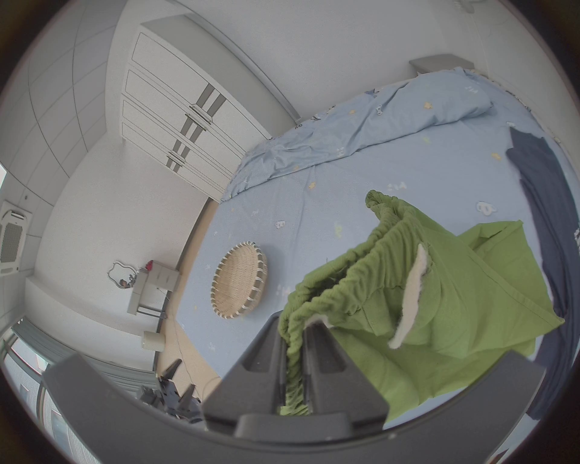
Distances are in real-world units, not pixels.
How far are pixel 268,126 and pixel 184,236 from each other? Answer in a sentence.
The direct distance between pixel 268,126 and pixel 184,236 works out to 9.6 feet.
Need to know the nearer one: pixel 268,126 or pixel 169,167. Answer in a sentence.
Of pixel 169,167 and pixel 268,126, the one nearer the lens is pixel 268,126.
hey which is further back, pixel 173,277 or pixel 184,236
Answer in a sentence.
Depth comparison of pixel 173,277 and pixel 184,236: the farther is pixel 184,236.
Please tell me the depth of pixel 148,264 as seen from the camera. Answer in a sentence.
From the viewpoint of this photo, pixel 148,264 is 7.2 feet away.
What's the camera's distance to pixel 264,243? Answer in a sentence.
The picture puts pixel 264,243 at a depth of 2.0 feet.
Give me the depth of pixel 275,125. Answer in a sentence.
The camera depth at pixel 275,125 is 3.9 feet.
